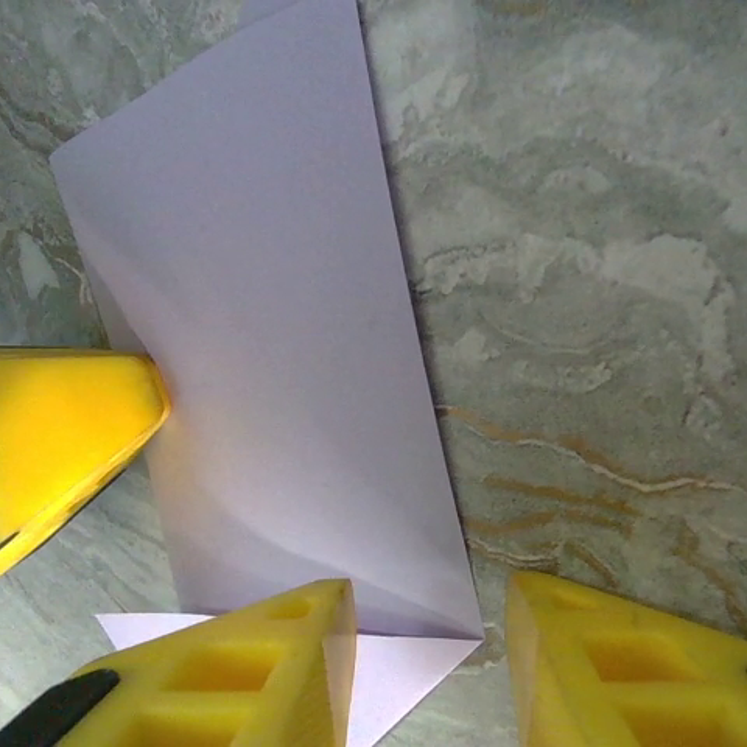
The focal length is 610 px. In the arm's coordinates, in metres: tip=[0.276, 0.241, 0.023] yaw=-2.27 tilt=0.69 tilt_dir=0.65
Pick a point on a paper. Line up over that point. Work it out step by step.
Paper: pixel (227, 203)
Going straight down, the gripper lands at: (463, 577)
Offset right in the image ≈ -0.049 m
Offset up in the image ≈ 0.060 m
Image right, in the arm's axes = (cos(yaw), sin(yaw)) = (cos(-2.27), sin(-2.27)) = (-0.644, -0.765)
Image up, in the arm's axes = (-sin(yaw), cos(yaw)) = (0.765, -0.644)
Move = offset right * image right + offset up * image up = -0.049 * (-0.644, -0.765) + 0.060 * (0.765, -0.644) = (0.077, -0.001) m
Goal = tip + move = (0.276, 0.241) + (0.077, -0.001) = (0.353, 0.240) m
Distance to move = sqrt(0.077^2 + (-0.001)^2) = 0.077 m
Lined up to begin with (within 0.02 m)? 0.077 >= 0.02, so no
